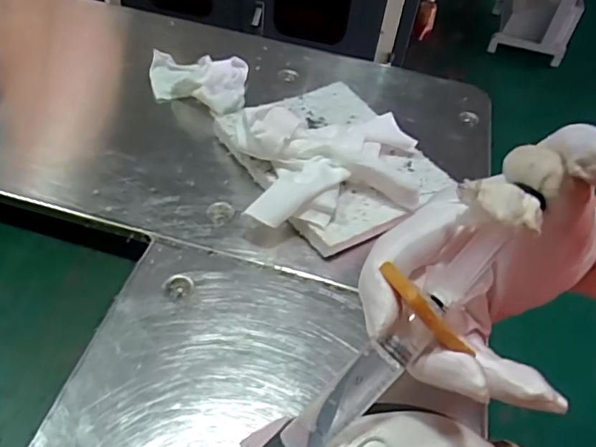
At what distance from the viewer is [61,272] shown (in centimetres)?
39.0

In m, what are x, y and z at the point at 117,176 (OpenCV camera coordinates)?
(-0.141, -0.037, 0.408)

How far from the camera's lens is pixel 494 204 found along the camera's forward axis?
199 millimetres

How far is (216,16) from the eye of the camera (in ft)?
5.26

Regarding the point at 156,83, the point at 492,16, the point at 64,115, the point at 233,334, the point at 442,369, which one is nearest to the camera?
the point at 442,369

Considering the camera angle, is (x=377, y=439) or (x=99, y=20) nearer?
(x=377, y=439)

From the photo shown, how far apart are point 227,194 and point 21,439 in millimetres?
207

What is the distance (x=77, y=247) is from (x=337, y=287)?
0.664 feet

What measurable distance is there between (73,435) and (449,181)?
30.9 cm

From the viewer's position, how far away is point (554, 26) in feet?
6.41

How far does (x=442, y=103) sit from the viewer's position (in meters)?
0.52

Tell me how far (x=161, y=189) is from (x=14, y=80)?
1.256ft

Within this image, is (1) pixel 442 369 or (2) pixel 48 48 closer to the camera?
(1) pixel 442 369

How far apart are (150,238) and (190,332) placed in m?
0.08

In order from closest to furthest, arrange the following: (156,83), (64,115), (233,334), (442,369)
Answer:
(442,369)
(233,334)
(156,83)
(64,115)

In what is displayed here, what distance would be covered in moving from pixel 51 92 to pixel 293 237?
451mm

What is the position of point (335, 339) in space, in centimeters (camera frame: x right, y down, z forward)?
(2.3, 7.2, 33.2)

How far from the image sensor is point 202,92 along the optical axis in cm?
45.4

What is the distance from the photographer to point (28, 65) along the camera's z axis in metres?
0.63

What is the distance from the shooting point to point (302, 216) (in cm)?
37.1

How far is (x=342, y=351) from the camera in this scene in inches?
12.87

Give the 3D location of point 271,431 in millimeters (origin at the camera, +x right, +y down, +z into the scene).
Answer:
(-12, 92, 235)
